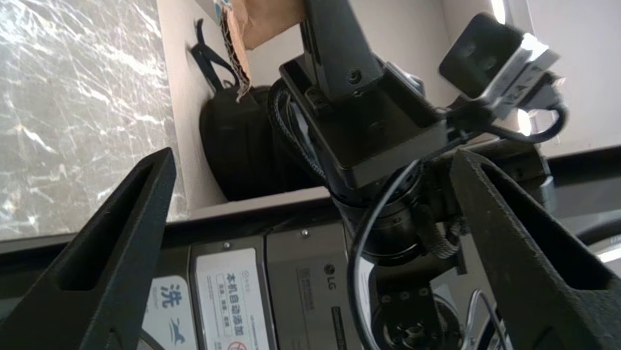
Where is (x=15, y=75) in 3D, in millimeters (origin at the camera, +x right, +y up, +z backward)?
(-317, 107, -437)

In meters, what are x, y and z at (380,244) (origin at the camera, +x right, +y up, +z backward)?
(0.045, -0.046, -0.288)

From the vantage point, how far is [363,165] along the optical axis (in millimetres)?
192

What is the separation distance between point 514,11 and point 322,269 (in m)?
0.53

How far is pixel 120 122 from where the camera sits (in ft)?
2.08

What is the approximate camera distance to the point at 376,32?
1.05 metres

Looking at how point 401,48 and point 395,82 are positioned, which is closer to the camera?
point 395,82

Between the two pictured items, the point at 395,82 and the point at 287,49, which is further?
the point at 287,49

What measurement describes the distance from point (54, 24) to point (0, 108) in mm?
183

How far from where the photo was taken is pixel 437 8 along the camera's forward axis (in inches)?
40.66

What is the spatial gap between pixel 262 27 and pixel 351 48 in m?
0.04

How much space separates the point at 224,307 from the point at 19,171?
0.37 metres

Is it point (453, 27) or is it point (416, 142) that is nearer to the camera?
point (416, 142)

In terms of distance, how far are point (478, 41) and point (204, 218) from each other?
0.55 m

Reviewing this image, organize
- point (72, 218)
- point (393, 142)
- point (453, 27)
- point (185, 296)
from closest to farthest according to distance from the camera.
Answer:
point (393, 142)
point (72, 218)
point (185, 296)
point (453, 27)

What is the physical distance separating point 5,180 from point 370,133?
37.0 centimetres

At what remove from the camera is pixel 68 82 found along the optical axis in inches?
20.75

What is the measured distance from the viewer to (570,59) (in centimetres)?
99.0

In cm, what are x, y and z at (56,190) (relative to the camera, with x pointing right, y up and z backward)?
(-28.1, -1.6, -45.2)

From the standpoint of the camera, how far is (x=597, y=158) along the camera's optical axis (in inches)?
27.32

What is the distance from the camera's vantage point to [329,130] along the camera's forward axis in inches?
8.15

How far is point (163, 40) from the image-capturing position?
881 millimetres

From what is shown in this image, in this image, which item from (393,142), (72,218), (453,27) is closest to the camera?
(393,142)
